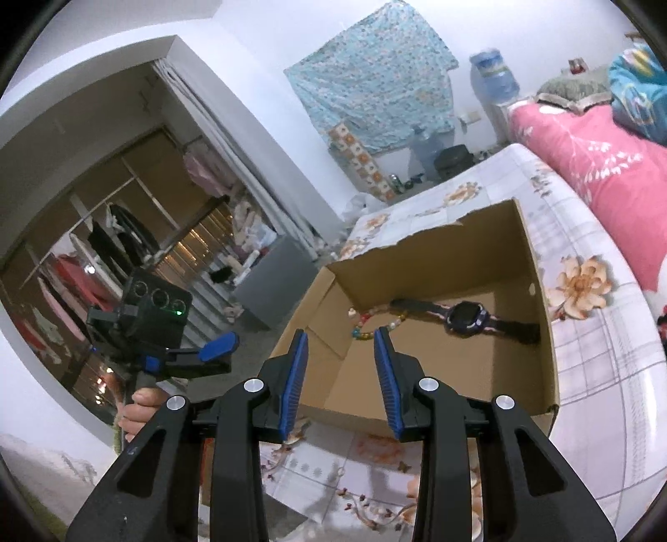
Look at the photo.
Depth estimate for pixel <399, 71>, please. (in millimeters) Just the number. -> 1444
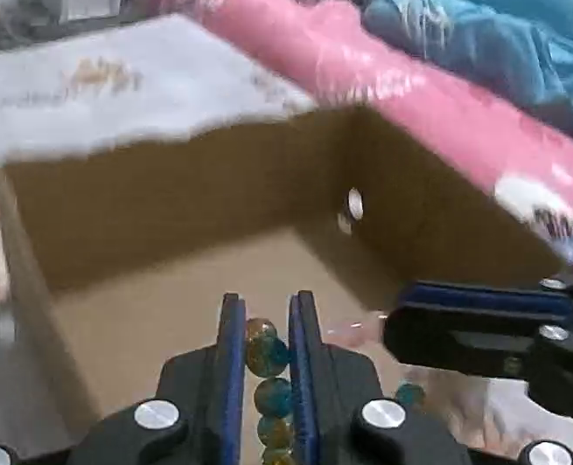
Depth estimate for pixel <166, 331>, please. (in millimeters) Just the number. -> 352
